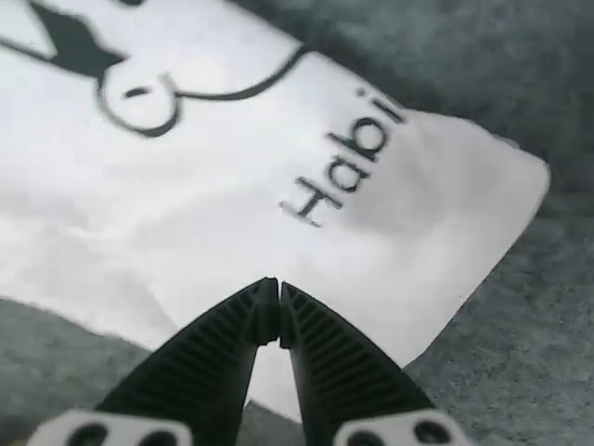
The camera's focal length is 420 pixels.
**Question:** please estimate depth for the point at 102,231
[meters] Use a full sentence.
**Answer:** From the viewpoint of this photo, the point at 102,231 is 0.175 m away.

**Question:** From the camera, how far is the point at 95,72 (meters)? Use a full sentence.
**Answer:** From where the picture was taken, the point at 95,72 is about 0.144 m away.

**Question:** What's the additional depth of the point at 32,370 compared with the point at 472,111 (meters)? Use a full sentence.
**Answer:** In this image, the point at 32,370 is behind the point at 472,111 by roughly 0.075 m.

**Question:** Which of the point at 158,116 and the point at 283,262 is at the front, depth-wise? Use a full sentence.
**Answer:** The nearer to the camera, of the point at 158,116 and the point at 283,262, is the point at 158,116.

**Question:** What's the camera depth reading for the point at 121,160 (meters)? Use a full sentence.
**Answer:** From the viewpoint of this photo, the point at 121,160 is 0.159 m away.

